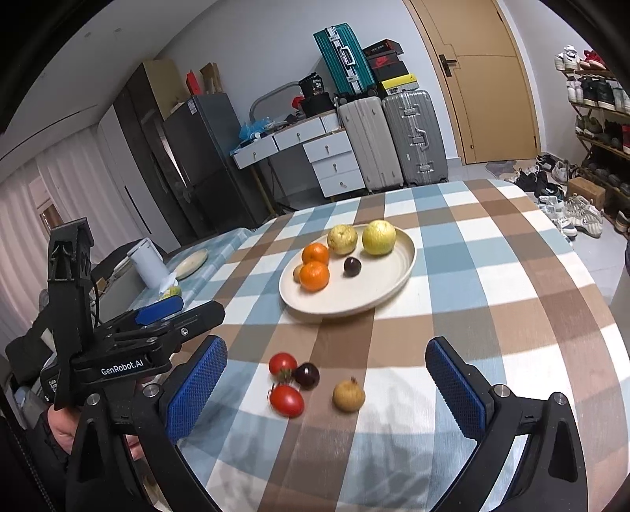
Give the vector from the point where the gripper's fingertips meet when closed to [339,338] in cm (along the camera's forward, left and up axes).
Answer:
(13.2, -1.4, -3.7)

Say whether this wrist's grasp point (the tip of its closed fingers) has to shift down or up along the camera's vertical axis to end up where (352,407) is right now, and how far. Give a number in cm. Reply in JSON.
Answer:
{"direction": "down", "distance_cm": 7.4}

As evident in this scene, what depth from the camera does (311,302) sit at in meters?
0.322

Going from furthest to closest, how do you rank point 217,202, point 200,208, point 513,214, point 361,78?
1. point 200,208
2. point 217,202
3. point 361,78
4. point 513,214

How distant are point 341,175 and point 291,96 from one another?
0.944 metres

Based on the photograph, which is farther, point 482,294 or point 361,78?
point 361,78

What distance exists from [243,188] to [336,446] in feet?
7.241

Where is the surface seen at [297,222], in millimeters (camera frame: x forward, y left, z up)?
(606, 73, 129)

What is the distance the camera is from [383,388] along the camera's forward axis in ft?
0.639

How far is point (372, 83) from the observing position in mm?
1293

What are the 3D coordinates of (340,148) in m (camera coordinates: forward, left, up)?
(1.608, -0.101, 0.910)

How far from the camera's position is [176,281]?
0.830 metres

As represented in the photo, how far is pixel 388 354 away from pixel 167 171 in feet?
9.342

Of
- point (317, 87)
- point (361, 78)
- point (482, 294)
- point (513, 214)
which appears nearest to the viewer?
point (482, 294)

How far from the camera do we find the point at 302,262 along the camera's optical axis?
0.374 metres

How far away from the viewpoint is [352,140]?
1.541 m

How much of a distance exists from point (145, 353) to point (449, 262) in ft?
1.090

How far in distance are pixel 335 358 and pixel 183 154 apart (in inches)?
96.38

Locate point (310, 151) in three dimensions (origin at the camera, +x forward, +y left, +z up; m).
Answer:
(1.664, 0.122, 0.921)

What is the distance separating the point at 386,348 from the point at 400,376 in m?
0.036

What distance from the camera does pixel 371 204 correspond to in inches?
20.89

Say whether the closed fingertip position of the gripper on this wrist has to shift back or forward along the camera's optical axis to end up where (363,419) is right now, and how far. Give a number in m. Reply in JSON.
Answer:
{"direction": "forward", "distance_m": 0.047}

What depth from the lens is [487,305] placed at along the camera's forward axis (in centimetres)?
21.6

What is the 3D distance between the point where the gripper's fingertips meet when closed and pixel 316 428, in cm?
11.5

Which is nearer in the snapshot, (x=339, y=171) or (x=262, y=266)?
(x=262, y=266)

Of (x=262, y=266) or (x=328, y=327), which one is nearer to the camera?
(x=328, y=327)

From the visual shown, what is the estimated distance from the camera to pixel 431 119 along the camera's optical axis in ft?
4.196
